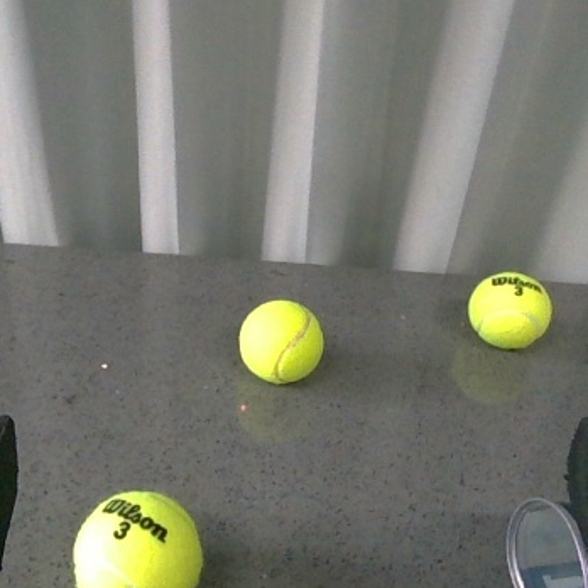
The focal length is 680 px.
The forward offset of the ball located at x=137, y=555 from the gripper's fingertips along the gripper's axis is 15.1 cm.
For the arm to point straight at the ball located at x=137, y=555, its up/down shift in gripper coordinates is 20.7 cm down.
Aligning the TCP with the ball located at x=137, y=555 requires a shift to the left.
